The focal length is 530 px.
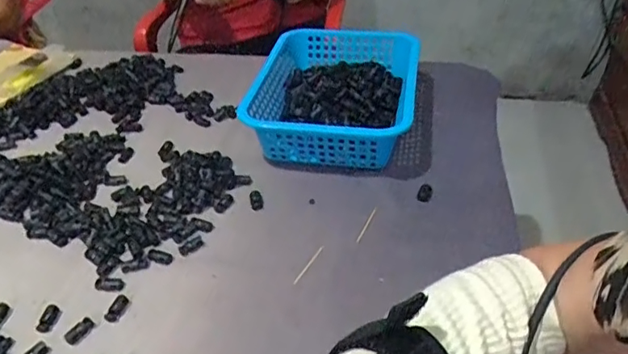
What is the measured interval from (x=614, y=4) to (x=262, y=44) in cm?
106.3

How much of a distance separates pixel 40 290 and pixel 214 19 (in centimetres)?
70.7

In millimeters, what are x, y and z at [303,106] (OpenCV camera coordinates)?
(-16, -101, 763)

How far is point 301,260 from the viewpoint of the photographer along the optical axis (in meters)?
0.571

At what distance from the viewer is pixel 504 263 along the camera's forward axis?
0.297 m

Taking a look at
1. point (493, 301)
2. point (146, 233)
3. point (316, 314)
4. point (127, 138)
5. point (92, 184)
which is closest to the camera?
point (493, 301)

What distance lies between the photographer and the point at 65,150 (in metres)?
0.745

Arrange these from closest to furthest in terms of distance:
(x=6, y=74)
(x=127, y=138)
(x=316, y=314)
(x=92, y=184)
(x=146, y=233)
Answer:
(x=316, y=314) < (x=146, y=233) < (x=92, y=184) < (x=127, y=138) < (x=6, y=74)

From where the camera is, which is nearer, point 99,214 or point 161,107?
point 99,214

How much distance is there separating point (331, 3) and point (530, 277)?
114.1 centimetres

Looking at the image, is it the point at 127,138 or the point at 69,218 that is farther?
the point at 127,138

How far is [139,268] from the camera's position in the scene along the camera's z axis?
572mm

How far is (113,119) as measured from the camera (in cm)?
83.0

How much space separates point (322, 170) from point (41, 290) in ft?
1.178

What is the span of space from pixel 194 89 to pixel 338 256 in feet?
1.477

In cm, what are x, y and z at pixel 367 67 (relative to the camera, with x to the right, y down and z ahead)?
(7.8, -15.9, 77.1)

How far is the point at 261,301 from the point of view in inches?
21.36

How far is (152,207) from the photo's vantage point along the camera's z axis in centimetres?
64.6

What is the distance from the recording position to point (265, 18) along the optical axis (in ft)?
3.318

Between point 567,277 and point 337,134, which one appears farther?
point 337,134

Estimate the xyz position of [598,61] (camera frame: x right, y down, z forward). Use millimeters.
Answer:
(880, -356, 1644)

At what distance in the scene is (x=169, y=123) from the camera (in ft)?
2.637

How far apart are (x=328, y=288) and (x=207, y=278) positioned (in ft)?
0.430
